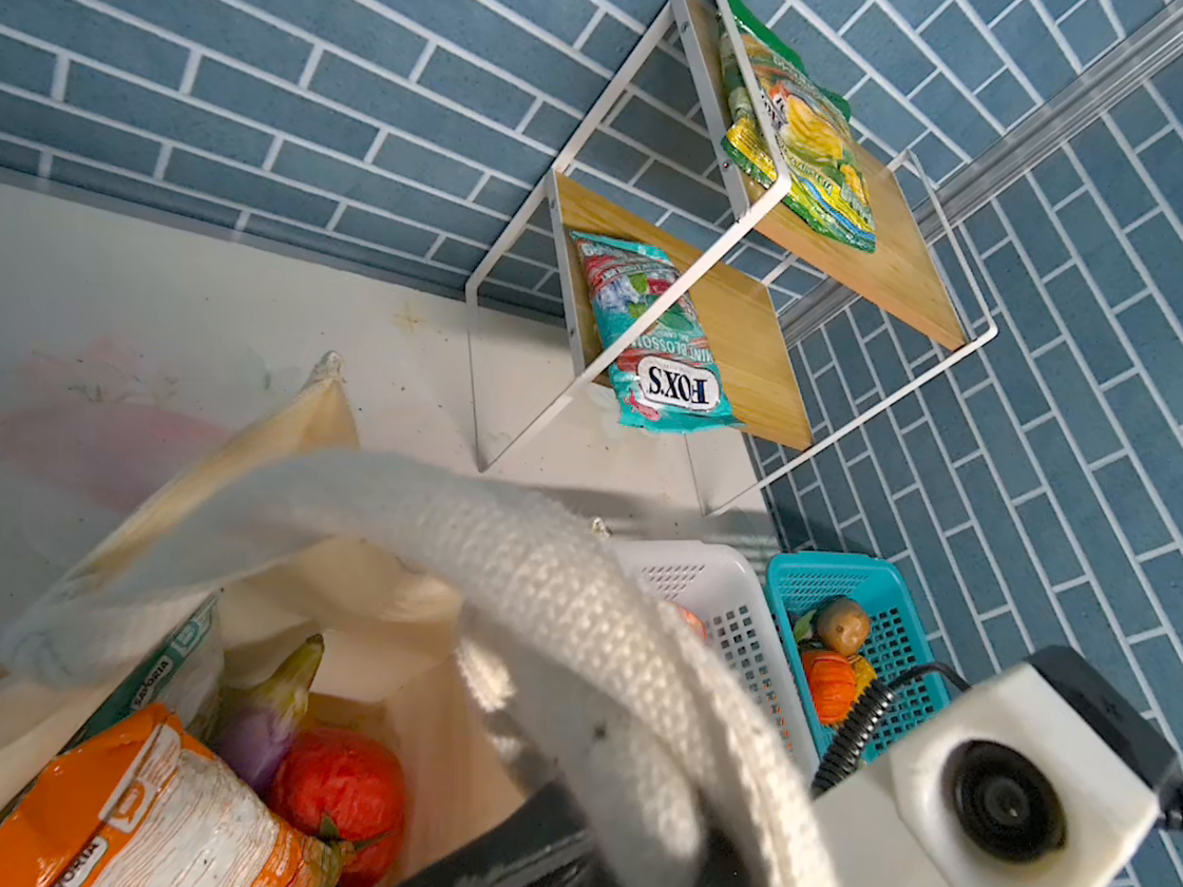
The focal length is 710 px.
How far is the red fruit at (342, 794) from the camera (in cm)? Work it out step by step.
True size ≈ 7.1 cm
Opposite edges: (298, 737), (394, 861)
Size in pixels = √((394 - 298)² + (861 - 737)²) = 157 px
Depth = focal length · true size / size in pixels = 710 · 7.1 / 157 = 32.1 cm
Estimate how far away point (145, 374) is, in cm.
47.6
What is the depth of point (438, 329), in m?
0.67
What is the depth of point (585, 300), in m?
0.56
